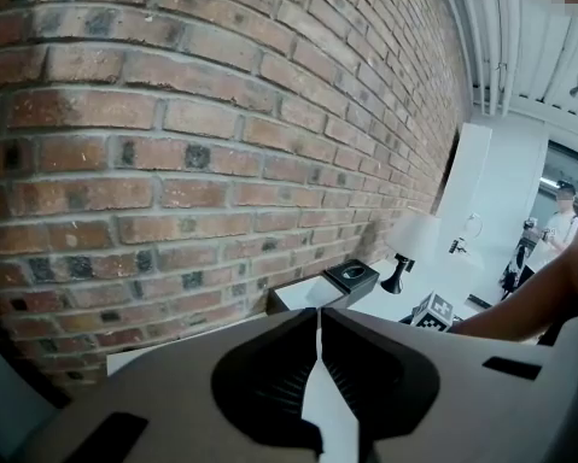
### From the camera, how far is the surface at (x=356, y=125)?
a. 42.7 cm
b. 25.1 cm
a.

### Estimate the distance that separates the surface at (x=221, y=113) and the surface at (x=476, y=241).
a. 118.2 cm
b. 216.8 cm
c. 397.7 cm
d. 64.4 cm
b.

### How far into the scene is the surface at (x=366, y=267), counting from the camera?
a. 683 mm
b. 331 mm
a.

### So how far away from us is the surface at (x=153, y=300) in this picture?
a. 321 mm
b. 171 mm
a.

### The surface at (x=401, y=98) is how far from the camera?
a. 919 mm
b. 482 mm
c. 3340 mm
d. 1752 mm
b.

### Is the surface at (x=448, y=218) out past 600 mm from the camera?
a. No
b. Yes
b.

